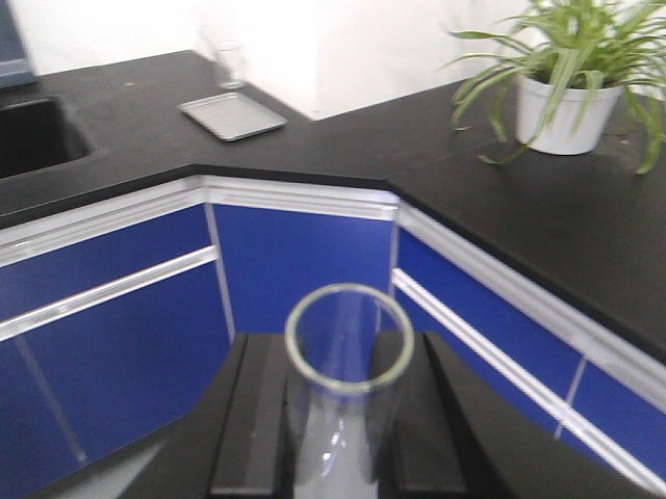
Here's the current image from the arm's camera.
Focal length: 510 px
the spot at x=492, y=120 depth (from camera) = 1020 mm
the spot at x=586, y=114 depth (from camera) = 904 mm
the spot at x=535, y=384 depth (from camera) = 794 mm
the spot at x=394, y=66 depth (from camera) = 1165 mm
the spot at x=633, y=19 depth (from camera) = 853 mm
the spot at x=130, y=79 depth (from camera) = 1377 mm
